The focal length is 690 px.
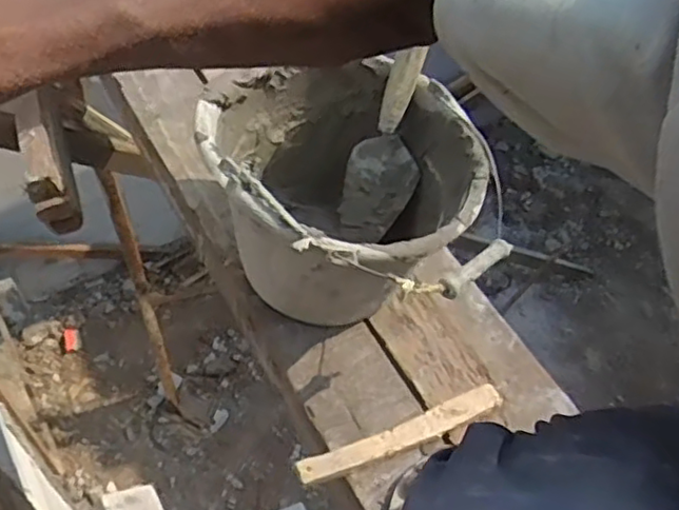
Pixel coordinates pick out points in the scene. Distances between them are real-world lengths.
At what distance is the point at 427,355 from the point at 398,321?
0.052m

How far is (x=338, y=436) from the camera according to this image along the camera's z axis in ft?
2.315

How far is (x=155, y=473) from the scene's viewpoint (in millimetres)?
2688

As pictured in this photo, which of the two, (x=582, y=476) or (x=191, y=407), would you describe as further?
(x=191, y=407)

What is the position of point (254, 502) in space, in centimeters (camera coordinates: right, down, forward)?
(-31.4, 91.3, 254.4)

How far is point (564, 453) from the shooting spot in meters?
0.301

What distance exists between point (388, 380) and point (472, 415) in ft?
0.314

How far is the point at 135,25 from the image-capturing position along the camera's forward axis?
29.0 cm

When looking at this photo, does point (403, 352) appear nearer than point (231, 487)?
Yes

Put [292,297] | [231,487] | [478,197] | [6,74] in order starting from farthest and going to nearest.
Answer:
[231,487], [292,297], [478,197], [6,74]

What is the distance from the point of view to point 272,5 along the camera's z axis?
31.6 centimetres

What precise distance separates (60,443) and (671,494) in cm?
274.9

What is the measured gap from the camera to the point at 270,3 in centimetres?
31.5

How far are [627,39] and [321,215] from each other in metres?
0.585

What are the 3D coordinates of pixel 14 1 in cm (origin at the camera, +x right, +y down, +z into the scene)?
(-13.0, -10.1, 27.5)

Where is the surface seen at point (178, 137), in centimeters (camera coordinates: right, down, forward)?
(-21.8, -15.9, 93.3)

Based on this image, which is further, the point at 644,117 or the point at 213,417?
the point at 213,417

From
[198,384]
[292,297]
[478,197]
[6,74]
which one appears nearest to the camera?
[6,74]

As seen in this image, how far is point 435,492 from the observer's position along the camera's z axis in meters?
0.295

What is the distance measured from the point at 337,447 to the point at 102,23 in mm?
510

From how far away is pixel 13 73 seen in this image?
0.889 feet

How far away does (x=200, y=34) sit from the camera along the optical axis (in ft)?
1.012

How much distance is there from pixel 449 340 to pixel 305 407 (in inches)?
7.38
